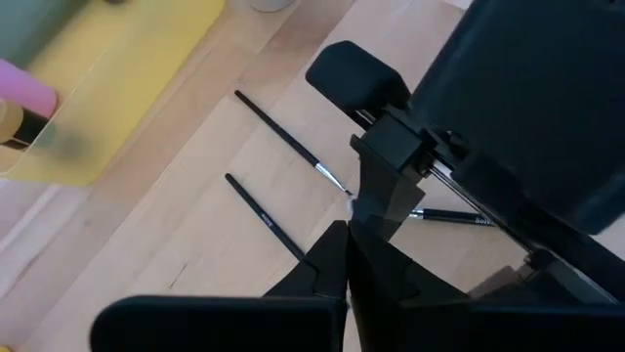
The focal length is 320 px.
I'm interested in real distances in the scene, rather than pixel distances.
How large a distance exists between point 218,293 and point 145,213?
98 millimetres

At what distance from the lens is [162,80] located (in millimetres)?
298

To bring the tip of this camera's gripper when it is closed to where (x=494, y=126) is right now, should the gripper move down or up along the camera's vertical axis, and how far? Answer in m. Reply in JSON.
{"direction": "up", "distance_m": 0.031}

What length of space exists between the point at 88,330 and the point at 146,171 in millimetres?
134

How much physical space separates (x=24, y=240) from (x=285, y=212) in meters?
0.25

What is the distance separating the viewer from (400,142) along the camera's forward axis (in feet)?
0.42

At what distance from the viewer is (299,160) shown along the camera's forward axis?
25.3 cm

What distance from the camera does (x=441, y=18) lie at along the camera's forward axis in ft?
0.87

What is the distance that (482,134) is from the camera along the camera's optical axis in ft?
0.25

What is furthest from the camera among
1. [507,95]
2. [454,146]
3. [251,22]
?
[251,22]

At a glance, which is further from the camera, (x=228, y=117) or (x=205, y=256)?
(x=228, y=117)

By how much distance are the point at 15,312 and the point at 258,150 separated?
0.25 meters

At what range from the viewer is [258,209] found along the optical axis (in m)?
0.24

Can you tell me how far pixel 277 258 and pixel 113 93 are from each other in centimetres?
19.2

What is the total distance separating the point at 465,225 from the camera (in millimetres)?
213

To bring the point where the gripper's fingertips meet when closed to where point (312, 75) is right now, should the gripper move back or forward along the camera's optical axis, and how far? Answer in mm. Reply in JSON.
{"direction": "forward", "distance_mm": 35}

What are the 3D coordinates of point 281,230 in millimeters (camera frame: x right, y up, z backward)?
(-25, -38, -238)

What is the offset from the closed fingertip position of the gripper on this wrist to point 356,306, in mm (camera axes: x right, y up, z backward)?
(2, -17, 21)

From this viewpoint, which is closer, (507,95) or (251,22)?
(507,95)

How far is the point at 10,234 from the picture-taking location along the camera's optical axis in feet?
0.96

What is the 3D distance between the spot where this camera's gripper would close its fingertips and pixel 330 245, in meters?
0.03

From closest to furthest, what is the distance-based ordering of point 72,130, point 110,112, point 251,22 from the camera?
point 72,130 → point 110,112 → point 251,22

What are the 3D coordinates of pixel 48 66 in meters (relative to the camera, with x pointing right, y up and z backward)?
(-0.296, 0.125, -0.347)

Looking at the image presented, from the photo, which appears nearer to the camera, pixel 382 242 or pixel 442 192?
pixel 382 242

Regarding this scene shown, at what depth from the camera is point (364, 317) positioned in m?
0.08

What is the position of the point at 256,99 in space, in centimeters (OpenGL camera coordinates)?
(-5.2, 7.0, -27.9)

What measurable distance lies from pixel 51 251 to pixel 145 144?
0.12 meters
